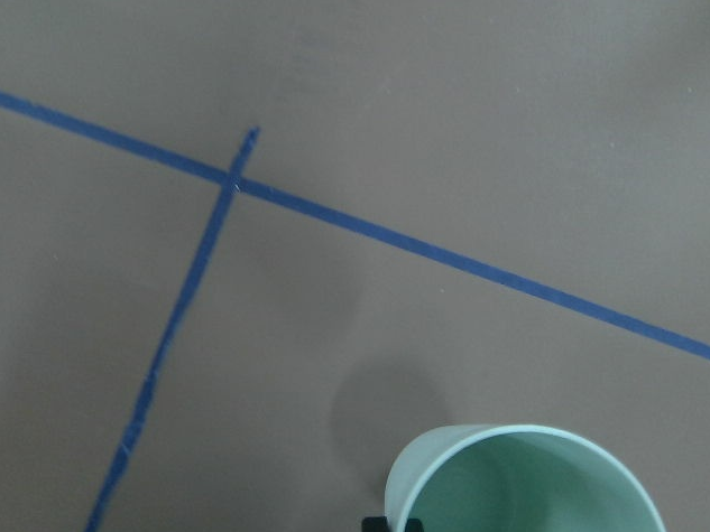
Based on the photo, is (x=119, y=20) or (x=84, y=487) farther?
(x=119, y=20)

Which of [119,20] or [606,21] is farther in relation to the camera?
[606,21]

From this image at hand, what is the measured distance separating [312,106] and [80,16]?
6.26 inches

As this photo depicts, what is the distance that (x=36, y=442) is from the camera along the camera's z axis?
0.314m

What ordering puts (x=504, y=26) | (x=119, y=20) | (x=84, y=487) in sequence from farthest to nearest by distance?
(x=504, y=26), (x=119, y=20), (x=84, y=487)

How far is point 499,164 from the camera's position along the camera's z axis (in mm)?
360

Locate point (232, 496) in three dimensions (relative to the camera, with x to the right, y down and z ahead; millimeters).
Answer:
(-76, 145, 325)

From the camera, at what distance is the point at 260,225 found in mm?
339

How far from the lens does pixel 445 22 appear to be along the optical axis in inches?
14.30

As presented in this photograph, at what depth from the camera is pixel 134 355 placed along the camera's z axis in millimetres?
324

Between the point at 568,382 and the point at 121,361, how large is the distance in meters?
0.293

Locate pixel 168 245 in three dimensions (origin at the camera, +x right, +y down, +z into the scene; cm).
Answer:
(-11.8, -1.3, 33.1)

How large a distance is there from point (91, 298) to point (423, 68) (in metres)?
0.265

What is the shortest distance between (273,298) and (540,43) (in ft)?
0.851

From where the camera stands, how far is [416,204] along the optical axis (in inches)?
13.84

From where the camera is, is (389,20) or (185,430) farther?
(389,20)

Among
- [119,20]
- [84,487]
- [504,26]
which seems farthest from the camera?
[504,26]

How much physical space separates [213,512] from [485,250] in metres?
0.243

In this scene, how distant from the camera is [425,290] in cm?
34.8

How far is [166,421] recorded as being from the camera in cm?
32.4

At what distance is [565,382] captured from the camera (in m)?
0.355

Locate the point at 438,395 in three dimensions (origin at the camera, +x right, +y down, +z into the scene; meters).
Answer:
(0.055, 0.086, 0.344)

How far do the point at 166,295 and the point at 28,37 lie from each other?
0.187 m
